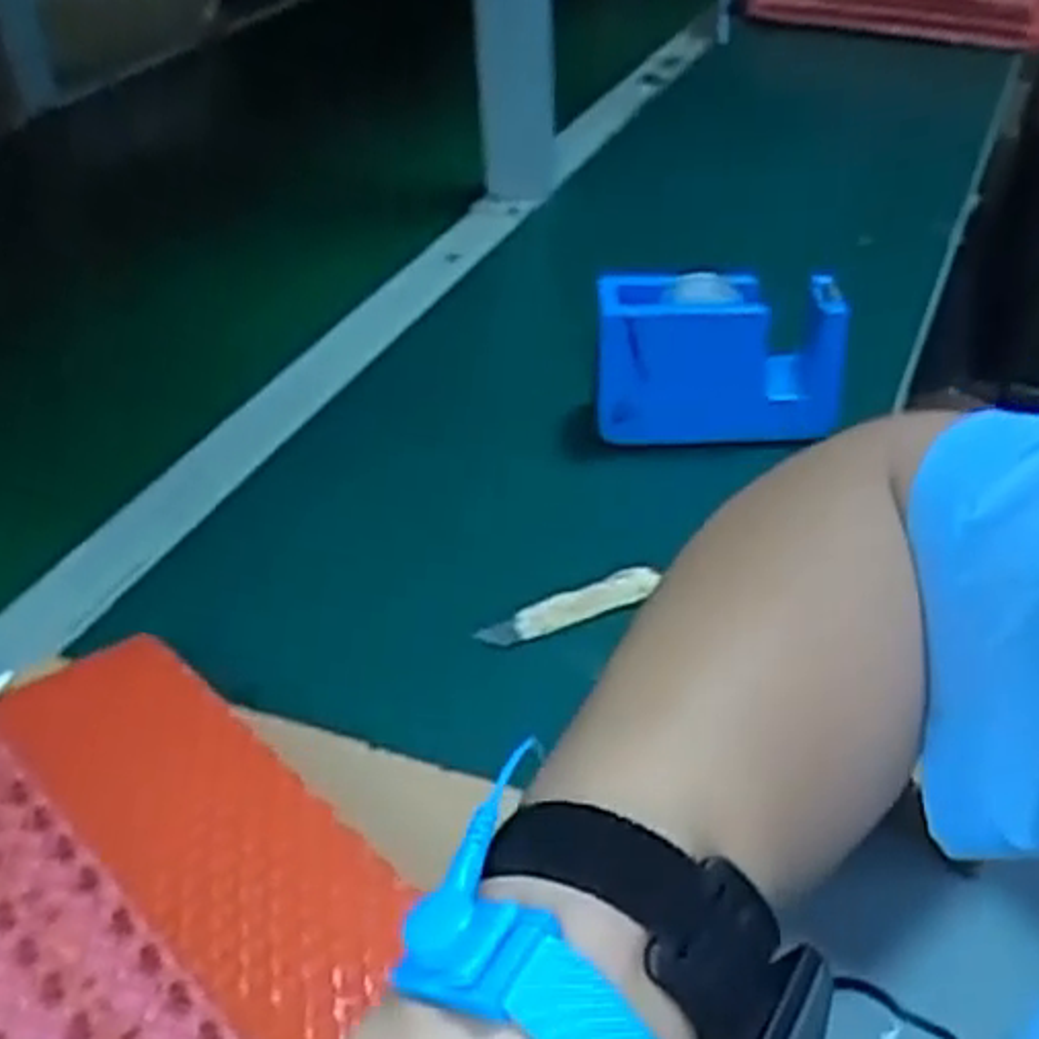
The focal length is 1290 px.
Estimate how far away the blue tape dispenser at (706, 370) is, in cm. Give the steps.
Edge pixels: (596, 359), (846, 359)
Physical span parallel to the image plane ≈ 13.3 cm
Span in pixels = 846 - 596 = 250 px
Distance from the camera = focal length · physical span / span in pixels = 1290 · 13.3 / 250 = 68.6 cm
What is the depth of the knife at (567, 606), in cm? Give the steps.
Edge pixels: (478, 640), (661, 576)
Physical span parallel to the image plane ≈ 8.7 cm
Span in pixels = √((661 - 478)² + (640 - 576)²) = 194 px
Distance from the camera = focal length · physical span / span in pixels = 1290 · 8.7 / 194 = 57.9 cm
